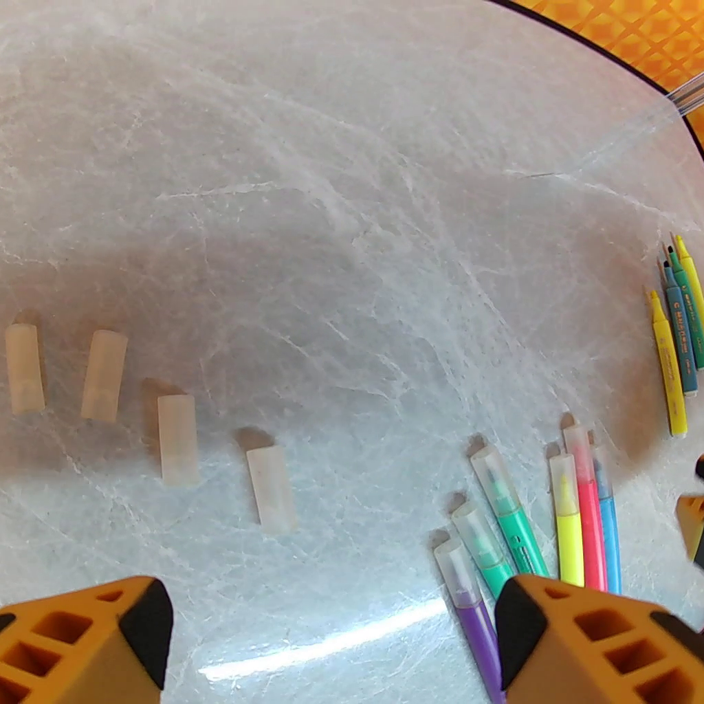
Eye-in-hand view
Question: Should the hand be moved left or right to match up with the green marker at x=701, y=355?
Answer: Right

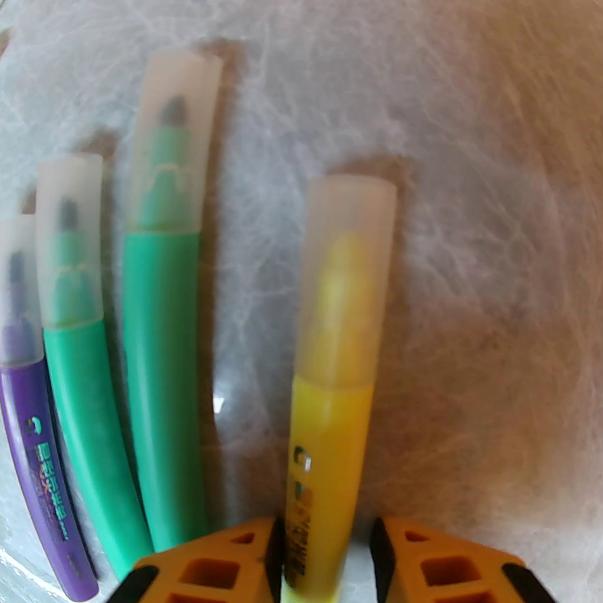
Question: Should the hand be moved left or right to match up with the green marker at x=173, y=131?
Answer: Left

